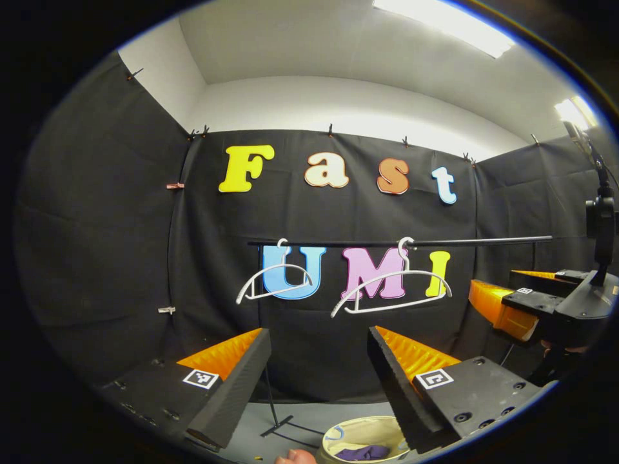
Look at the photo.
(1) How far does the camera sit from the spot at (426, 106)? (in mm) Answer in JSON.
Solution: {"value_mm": 1285}
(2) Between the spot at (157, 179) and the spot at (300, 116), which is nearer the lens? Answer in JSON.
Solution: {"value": "spot at (157, 179)"}
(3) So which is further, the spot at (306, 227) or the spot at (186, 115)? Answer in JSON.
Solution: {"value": "spot at (186, 115)"}
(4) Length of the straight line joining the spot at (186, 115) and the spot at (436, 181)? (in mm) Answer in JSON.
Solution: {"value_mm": 1925}
